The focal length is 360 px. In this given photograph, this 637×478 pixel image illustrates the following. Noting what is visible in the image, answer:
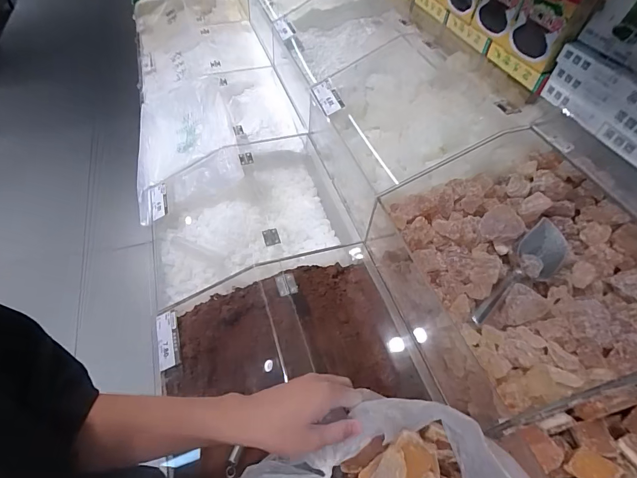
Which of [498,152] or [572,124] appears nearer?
[572,124]

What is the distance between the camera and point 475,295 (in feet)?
1.668

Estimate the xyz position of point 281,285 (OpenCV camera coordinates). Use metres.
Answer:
(-0.063, 0.076, 0.592)

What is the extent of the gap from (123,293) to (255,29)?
1.772 m

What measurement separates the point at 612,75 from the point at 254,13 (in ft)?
3.195

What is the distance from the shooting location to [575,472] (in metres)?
0.410

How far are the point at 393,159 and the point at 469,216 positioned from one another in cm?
16.1

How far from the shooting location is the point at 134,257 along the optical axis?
2.066 m

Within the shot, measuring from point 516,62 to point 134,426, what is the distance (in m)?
0.765

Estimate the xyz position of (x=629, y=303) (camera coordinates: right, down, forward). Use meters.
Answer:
(0.399, 0.082, 0.501)

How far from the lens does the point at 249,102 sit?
1043 mm

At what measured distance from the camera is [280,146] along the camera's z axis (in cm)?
85.5

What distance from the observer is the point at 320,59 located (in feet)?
3.073

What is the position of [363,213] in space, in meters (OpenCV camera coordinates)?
(0.079, -0.047, 0.669)

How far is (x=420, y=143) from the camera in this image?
65.7 cm

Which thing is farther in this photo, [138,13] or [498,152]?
[138,13]

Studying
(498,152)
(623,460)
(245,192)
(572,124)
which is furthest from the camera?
(245,192)

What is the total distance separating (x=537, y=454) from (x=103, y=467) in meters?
0.451

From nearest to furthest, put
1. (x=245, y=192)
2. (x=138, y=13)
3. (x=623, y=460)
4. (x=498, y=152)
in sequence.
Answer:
(x=623, y=460)
(x=498, y=152)
(x=245, y=192)
(x=138, y=13)

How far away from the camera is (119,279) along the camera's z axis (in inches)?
84.22

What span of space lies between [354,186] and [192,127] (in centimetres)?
44.6

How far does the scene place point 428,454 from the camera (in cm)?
36.5

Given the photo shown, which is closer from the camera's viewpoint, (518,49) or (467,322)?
(467,322)
